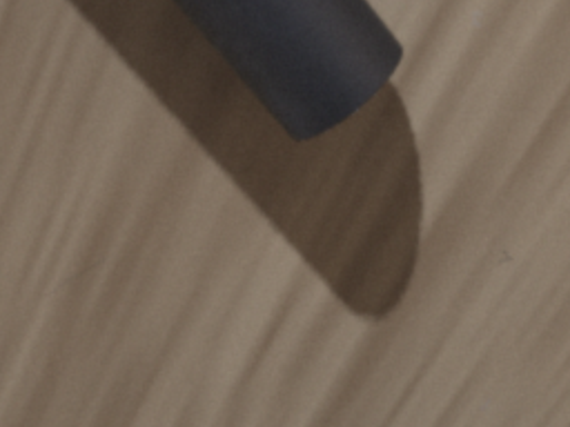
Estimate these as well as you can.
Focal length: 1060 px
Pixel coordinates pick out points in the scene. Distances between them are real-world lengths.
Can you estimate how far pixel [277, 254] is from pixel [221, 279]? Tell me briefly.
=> 0.7cm
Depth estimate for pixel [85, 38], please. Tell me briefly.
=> Depth: 11.3cm.
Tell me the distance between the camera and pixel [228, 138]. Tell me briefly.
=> About 11.7cm.
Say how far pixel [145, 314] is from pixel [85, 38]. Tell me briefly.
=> I get 3.4cm.
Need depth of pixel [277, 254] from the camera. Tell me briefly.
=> It's about 12.3cm away.
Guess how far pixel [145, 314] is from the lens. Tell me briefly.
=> I'd say 12.8cm.
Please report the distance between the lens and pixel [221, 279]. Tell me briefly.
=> Estimated at 12.5cm.
